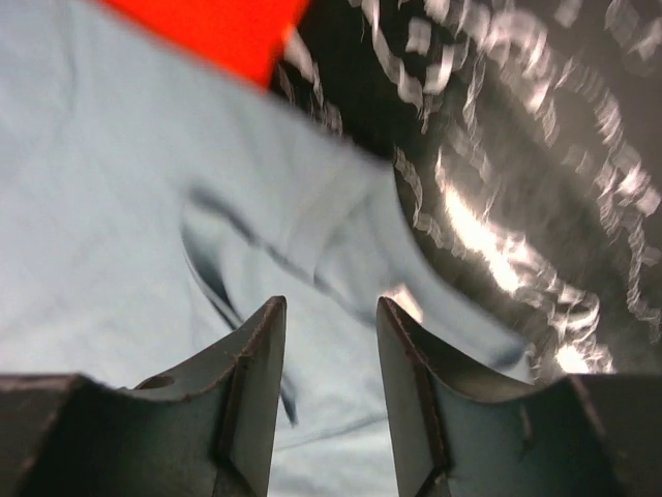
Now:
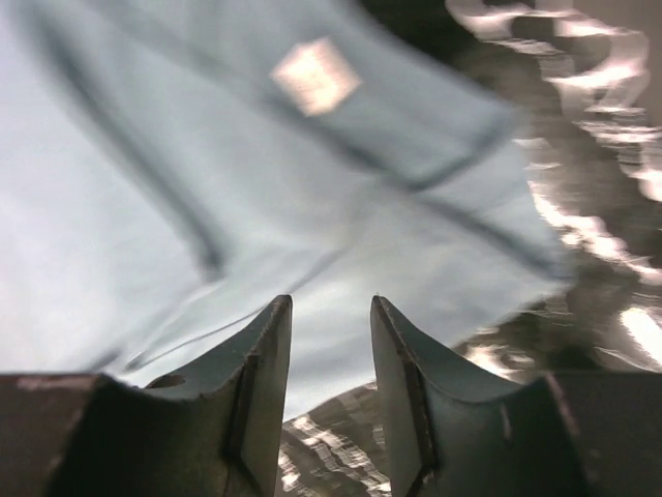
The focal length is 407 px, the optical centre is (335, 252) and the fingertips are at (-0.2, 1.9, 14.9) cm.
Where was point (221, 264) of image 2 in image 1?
[293, 413]
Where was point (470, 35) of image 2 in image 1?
[502, 294]
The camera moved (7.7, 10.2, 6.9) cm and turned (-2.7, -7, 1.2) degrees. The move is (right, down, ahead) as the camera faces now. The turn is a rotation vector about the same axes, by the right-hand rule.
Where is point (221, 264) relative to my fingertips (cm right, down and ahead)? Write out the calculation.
In image 1: (293, 413)
Lens distortion: small
Corrected for the turn = (293, 413) rotated by (2.7, 7, -1.2) degrees = (346, 391)
Disparity in y = 391 - 264 = 127 px
Pixels from centre = 391 - 252 = 139 px
Depth = (focal length * move down - pixels from centre * move ahead) / disparity = (407 * 10.2 - 139 * 6.9) / 127 = (4151.4 - 959.1) / 127 = 3192.3 / 127 = 25.1 cm
Right of the camera = (x - centre x) * depth / focal length = (221 - 335) * 25.1 / 407 = -7.0 cm
Down from the camera = (y - centre y) * depth / focal length = (264 - 252) * 25.1 / 407 = 0.7 cm
Offset = (right, down, depth) - fingertips = (-7.0, 0.7, 25.1) - (-0.2, 1.9, 14.9) = (-6.8, -1.2, 10.2) cm
Would closing now pinch that exact spot? no
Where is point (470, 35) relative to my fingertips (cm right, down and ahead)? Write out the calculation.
In image 1: (502, 294)
Lens distortion: small
Corrected for the turn = (502, 294) rotated by (2.7, 7, -1.2) degrees = (563, 272)
Disparity in y = 272 - 35 = 237 px
Pixels from centre = 272 - 252 = 20 px
Depth = (focal length * move down - pixels from centre * move ahead) / disparity = (407 * 10.2 - 20 * 6.9) / 237 = (4151.4 - 138) / 237 = 4013.4 / 237 = 16.9 cm
Right of the camera = (x - centre x) * depth / focal length = (470 - 335) * 16.9 / 407 = 5.6 cm
Down from the camera = (y - centre y) * depth / focal length = (35 - 252) * 16.9 / 407 = -9.0 cm
Offset = (right, down, depth) - fingertips = (5.6, -9.0, 16.9) - (-0.2, 1.9, 14.9) = (5.8, -10.9, 2.0) cm
Would closing now pinch that exact spot? no
